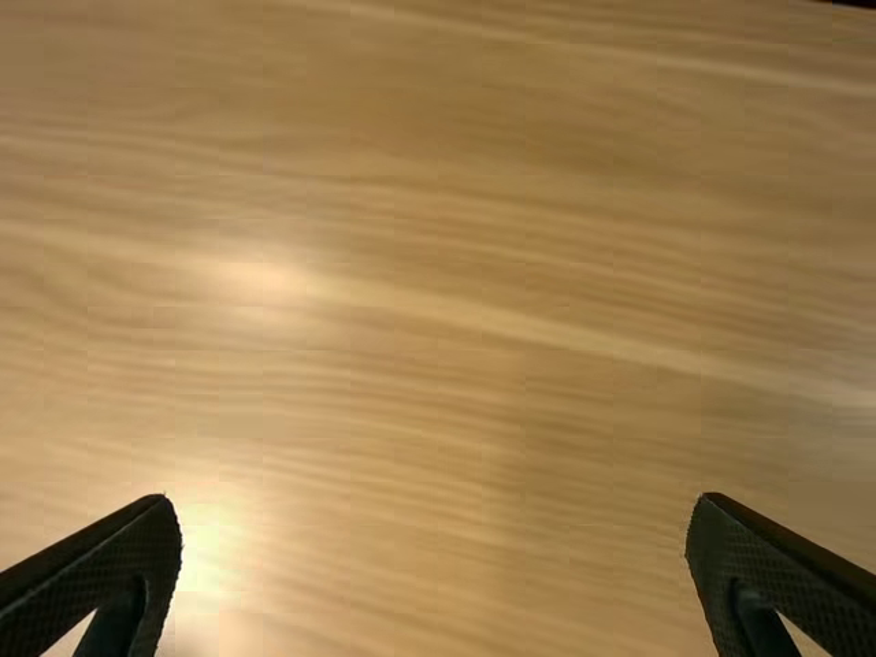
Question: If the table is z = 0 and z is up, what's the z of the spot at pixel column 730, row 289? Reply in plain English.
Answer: The spot at pixel column 730, row 289 is 0.0cm above the table.

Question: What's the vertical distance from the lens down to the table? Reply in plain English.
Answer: The camera is 24.9cm above the table.

